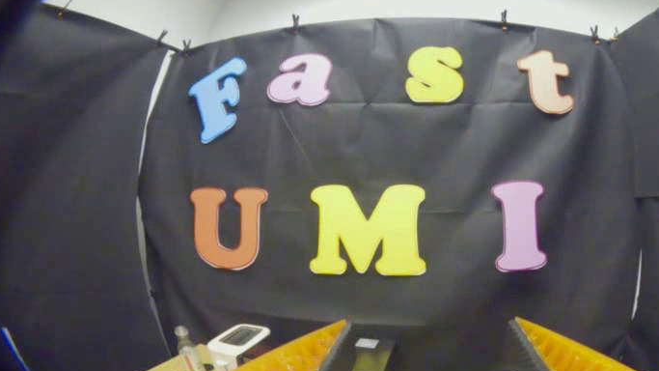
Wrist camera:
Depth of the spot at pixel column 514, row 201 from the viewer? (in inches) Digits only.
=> 29.6
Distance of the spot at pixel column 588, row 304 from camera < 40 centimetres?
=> No.
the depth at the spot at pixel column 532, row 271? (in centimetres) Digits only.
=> 70.5
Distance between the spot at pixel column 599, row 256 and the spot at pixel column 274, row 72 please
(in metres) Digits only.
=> 1.309
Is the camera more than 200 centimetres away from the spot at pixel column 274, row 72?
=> No.
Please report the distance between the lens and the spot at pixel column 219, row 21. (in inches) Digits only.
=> 50.9
